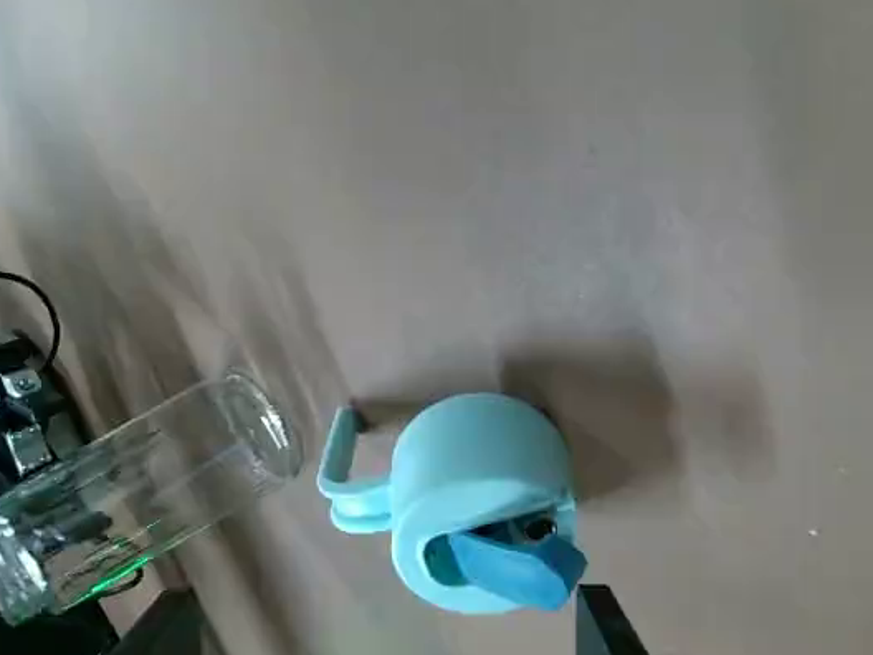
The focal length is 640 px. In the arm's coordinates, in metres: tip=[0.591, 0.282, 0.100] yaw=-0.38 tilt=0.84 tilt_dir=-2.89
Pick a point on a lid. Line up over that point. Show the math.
Lid: pixel (478, 503)
Where the gripper would land: (521, 479)
Gap right in the image ≈ -0.008 m
Gap up in the image ≈ -0.007 m
Image right, in the arm's axes = (cos(yaw), sin(yaw)) = (cos(-0.38), sin(-0.38)) = (0.929, -0.371)
Image up, in the arm's axes = (-sin(yaw), cos(yaw)) = (0.371, 0.929)
Move = gap right × image right + gap up × image up = -0.008 × (0.929, -0.371) + (-0.007) × (0.371, 0.929) = (-0.010, -0.004) m
Goal = tip + move = (0.591, 0.282) + (-0.010, -0.004) = (0.581, 0.278) m
Distance to move = √((-0.010)² + (-0.004)²) = 0.011 m
Lined up already (within 0.02 m)? 0.011 < 0.02, so yes
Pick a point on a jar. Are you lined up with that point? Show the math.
Jar: pixel (144, 482)
Where the gripper would land: (521, 479)
Gap right in the image ≈ -0.197 m
Gap up in the image ≈ -0.096 m
Image right, in the arm's axes = (cos(yaw), sin(yaw)) = (cos(-0.38), sin(-0.38)) = (0.929, -0.371)
Image up, in the arm's axes = (-sin(yaw), cos(yaw)) = (0.371, 0.929)
Move = gap right × image right + gap up × image up = -0.197 × (0.929, -0.371) + (-0.096) × (0.371, 0.929) = (-0.219, -0.016) m
Goal = tip + move = (0.591, 0.282) + (-0.219, -0.016) = (0.372, 0.266) m
Distance to move = √((-0.219)² + (-0.016)²) = 0.220 m
Lined up (within 0.02 m)? 0.220 ≥ 0.02, so no
